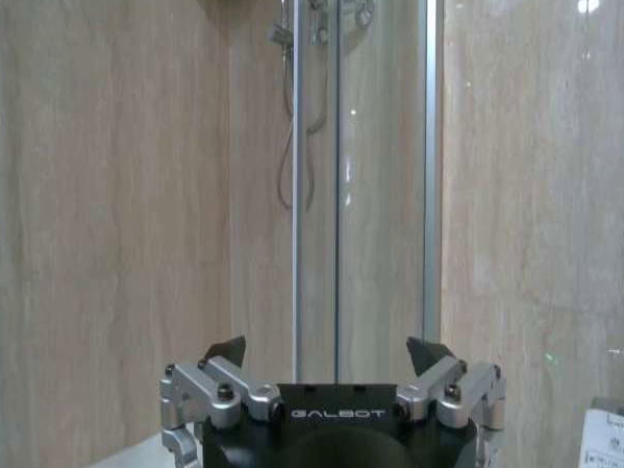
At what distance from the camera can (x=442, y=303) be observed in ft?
2.782

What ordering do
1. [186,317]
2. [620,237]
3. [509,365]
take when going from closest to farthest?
[620,237] → [509,365] → [186,317]

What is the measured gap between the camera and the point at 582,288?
67.4cm

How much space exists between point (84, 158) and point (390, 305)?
3.154 feet

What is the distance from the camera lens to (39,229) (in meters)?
0.941

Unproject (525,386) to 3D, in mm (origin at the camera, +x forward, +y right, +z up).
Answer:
(735, 460, -246)

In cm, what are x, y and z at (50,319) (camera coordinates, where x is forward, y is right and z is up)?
(96.3, -75.0, -18.4)

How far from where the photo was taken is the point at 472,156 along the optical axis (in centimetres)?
80.0

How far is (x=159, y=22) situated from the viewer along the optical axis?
118.4 cm

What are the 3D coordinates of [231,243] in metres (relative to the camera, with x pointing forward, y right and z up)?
(1.365, -0.324, -0.027)

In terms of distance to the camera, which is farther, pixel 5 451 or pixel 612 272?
pixel 5 451

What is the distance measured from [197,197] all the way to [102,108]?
37.6 cm

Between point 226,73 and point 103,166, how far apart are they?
55.5cm

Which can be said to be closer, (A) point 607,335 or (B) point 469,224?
(A) point 607,335

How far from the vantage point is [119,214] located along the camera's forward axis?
1.098 m

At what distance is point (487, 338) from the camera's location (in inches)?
30.86

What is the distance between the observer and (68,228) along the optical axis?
99.2 centimetres

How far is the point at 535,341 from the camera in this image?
2.373ft

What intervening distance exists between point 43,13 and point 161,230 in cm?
56.6

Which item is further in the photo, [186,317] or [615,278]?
[186,317]

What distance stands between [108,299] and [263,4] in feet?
3.087

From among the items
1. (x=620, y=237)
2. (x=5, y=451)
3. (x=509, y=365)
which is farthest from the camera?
(x=5, y=451)

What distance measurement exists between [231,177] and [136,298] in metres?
0.487
